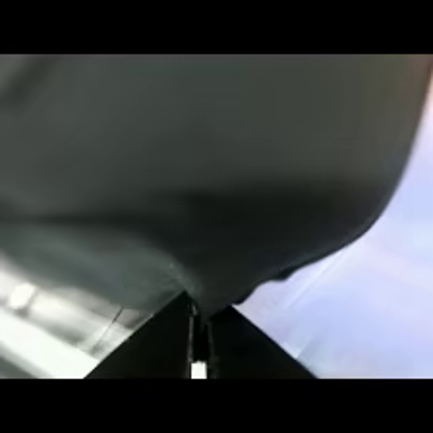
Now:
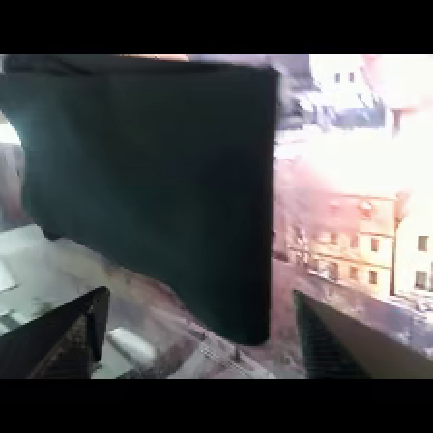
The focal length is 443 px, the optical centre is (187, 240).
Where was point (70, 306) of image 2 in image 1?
on the gripper
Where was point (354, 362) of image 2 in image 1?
on the gripper
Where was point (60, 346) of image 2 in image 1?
on the gripper
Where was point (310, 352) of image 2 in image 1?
on the gripper
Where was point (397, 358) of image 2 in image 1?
on the gripper
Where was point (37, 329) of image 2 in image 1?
on the gripper
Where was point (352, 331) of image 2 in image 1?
on the gripper
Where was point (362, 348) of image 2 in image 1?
on the gripper
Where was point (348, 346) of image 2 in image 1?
on the gripper
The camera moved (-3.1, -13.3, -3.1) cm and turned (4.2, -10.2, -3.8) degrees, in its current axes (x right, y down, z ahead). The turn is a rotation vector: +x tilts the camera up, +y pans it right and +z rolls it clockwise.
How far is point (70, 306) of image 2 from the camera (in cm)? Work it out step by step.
In image 1: it moves with the camera, so can't triangulate
Depth ≈ 16.9 cm
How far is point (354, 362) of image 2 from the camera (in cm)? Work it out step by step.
In image 1: it moves with the camera, so can't triangulate
Depth ≈ 14.2 cm
